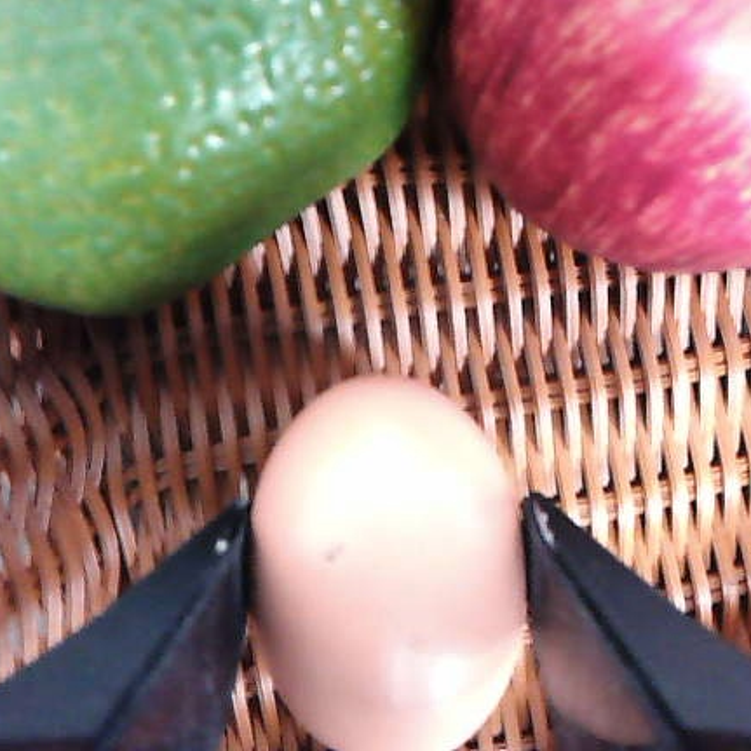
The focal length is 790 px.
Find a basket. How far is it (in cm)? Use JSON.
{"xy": [18, 453], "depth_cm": 12.6}
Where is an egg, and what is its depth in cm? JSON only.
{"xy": [391, 602], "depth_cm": 10.6}
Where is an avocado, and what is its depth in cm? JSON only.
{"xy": [119, 93], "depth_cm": 8.8}
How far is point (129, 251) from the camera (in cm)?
10.0
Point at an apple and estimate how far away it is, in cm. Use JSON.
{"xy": [692, 93], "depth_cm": 7.9}
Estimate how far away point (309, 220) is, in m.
0.141
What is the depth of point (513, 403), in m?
0.146
